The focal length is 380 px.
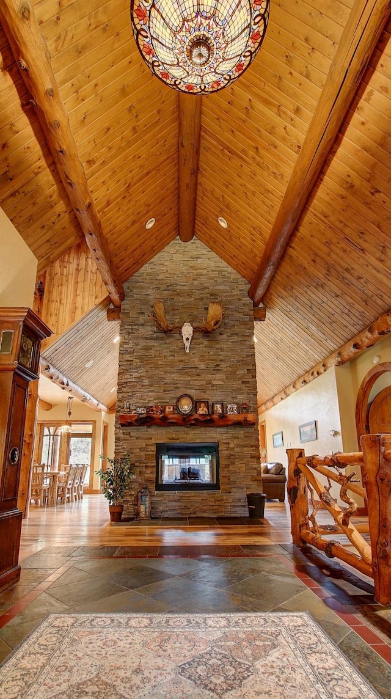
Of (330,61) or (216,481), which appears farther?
(216,481)

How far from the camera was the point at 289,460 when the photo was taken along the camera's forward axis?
424 centimetres

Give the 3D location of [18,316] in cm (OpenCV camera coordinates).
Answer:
(-140, -26, 303)

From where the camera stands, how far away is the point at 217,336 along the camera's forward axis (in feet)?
22.8

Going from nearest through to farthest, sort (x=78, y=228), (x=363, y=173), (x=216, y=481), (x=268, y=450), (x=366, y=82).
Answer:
(x=366, y=82)
(x=363, y=173)
(x=78, y=228)
(x=216, y=481)
(x=268, y=450)

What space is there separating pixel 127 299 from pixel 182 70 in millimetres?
5008

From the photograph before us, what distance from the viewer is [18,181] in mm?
3785

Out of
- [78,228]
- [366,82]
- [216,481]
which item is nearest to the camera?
[366,82]

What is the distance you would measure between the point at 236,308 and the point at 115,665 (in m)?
5.96

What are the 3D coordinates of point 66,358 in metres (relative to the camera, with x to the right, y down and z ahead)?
(-2.71, 0.20, 8.04)

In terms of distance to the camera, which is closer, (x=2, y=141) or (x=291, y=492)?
(x=2, y=141)

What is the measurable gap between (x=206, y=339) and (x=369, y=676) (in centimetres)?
552

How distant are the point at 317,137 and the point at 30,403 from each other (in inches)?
231

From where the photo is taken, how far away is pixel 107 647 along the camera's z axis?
1931 millimetres

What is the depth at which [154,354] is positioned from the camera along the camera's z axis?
6797mm

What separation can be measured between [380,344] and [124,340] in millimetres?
4379

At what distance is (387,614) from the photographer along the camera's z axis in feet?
7.59

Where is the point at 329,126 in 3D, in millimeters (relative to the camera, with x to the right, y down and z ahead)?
(1213, -2019, 3473)

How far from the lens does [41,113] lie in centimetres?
323

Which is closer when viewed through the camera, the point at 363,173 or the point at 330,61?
the point at 330,61

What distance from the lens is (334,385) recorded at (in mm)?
7258

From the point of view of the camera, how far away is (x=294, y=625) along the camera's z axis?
7.00 ft

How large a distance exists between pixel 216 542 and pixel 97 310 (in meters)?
4.53
